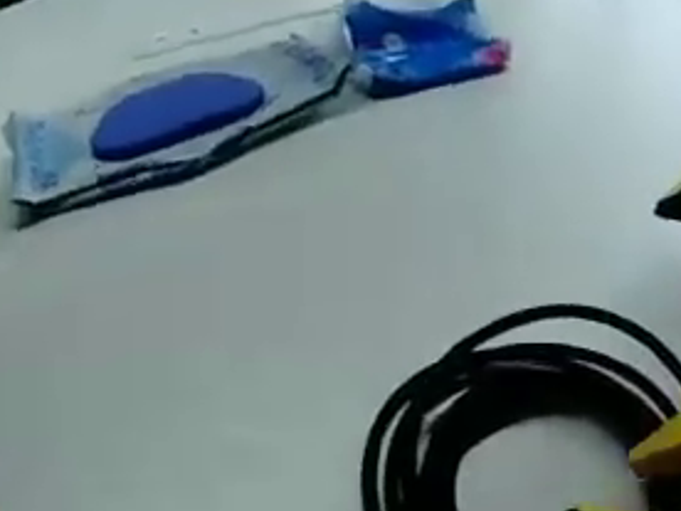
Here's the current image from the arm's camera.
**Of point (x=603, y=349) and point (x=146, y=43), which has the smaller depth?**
Point (x=603, y=349).

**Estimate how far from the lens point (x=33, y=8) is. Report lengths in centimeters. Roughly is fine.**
~68 centimetres.

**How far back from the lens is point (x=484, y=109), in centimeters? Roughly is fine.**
~32 centimetres.

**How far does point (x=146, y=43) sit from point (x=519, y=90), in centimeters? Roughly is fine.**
~33 centimetres.

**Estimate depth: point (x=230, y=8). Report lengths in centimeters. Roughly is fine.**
~51 centimetres.

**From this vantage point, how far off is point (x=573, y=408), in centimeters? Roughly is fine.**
~16 centimetres.

